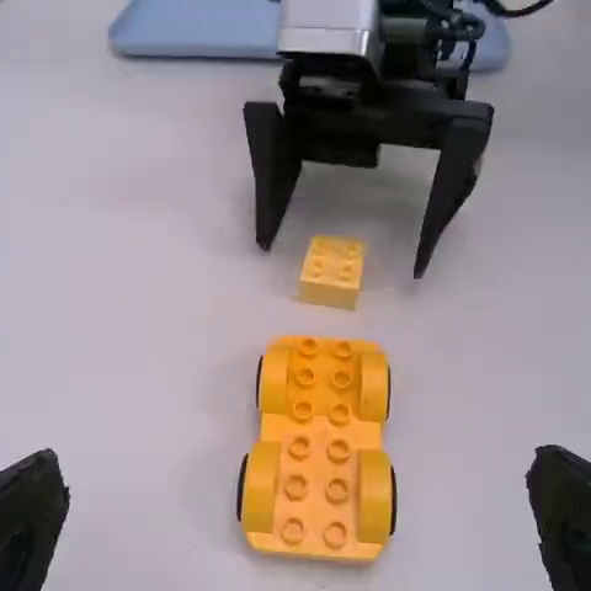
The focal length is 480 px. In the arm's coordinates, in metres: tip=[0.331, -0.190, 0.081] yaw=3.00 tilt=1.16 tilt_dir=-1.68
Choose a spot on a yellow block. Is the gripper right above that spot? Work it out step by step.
Yellow block: pixel (331, 272)
Going straight down, the gripper lands at: (320, 585)
Offset right in the picture ≈ 0.012 m
Offset up in the picture ≈ 0.145 m
Picture right, in the arm's axes = (cos(yaw), sin(yaw)) = (cos(3.00), sin(3.00)) = (-0.990, 0.141)
Picture up, in the arm's axes = (-sin(yaw), cos(yaw)) = (-0.141, -0.990)
Move = offset right × picture right + offset up × picture up = 0.012 × (-0.990, 0.141) + 0.145 × (-0.141, -0.990) = (-0.032, -0.142) m
New position = tip + move = (0.331, -0.190) + (-0.032, -0.142) = (0.299, -0.332) m
Distance to move = √((-0.032)² + (-0.142)²) = 0.146 m
Lined up (within 0.02 m)? 0.146 ≥ 0.02, so no
